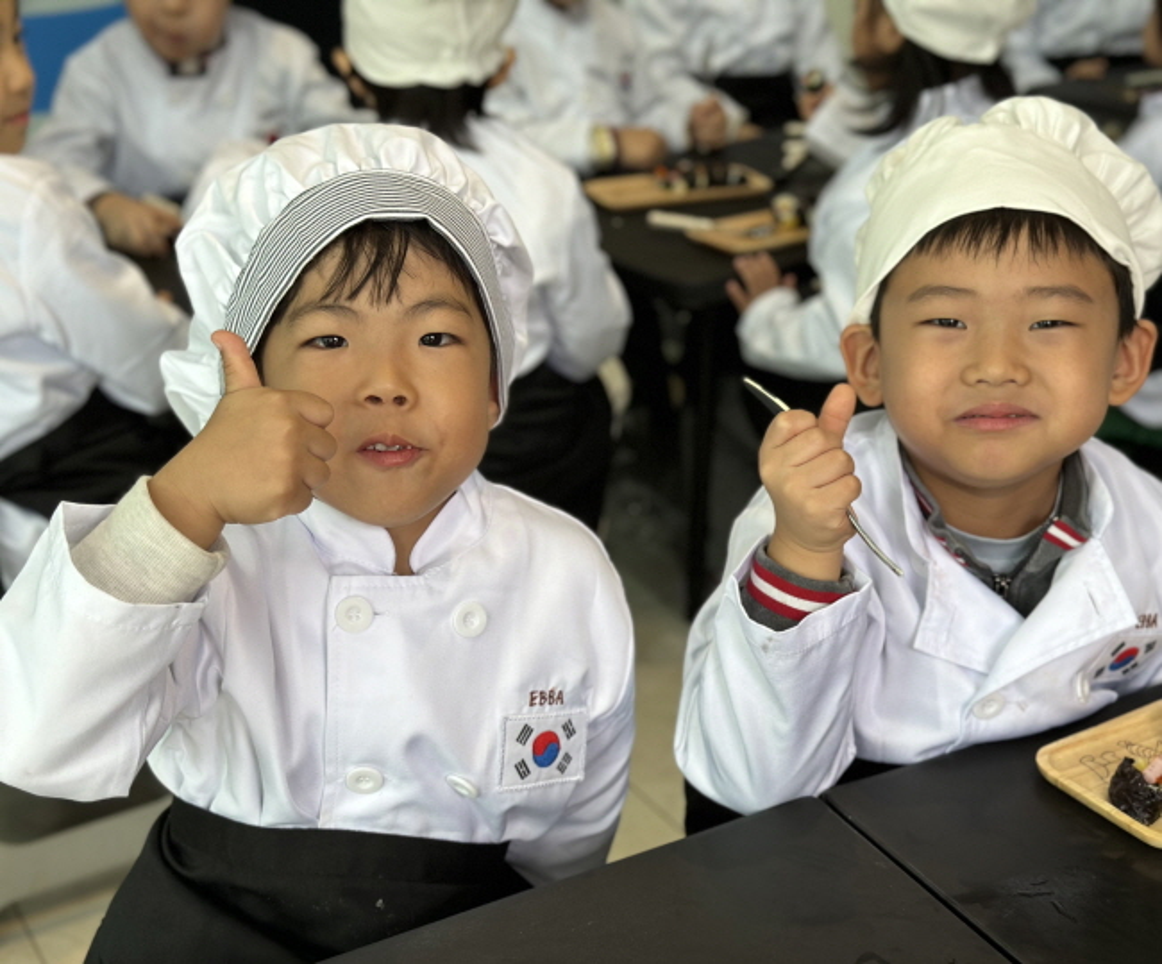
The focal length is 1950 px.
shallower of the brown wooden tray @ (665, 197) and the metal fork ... the metal fork
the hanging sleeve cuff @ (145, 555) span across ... 7 cm
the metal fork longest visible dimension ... 14 cm
